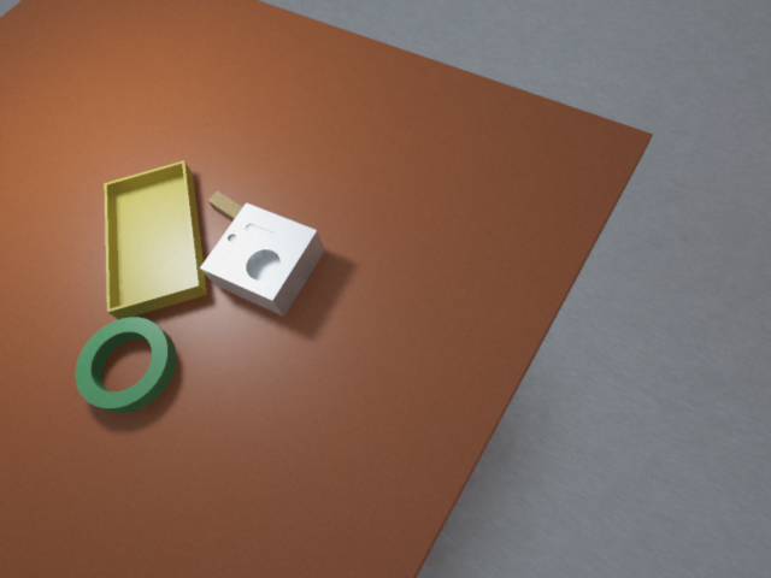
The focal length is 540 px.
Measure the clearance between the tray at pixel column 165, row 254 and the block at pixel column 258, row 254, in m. about 0.012 metres
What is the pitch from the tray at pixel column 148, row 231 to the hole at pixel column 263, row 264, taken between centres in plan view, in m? about 0.189 metres
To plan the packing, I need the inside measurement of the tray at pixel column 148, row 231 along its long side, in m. about 0.205 metres
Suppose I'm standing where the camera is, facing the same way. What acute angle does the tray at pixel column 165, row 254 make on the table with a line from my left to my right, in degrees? about 75 degrees
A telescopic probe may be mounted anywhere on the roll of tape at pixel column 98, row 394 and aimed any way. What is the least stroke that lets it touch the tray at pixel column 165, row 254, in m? about 0.014 metres
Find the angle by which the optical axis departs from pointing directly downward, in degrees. about 27 degrees
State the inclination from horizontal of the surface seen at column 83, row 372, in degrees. about 0 degrees
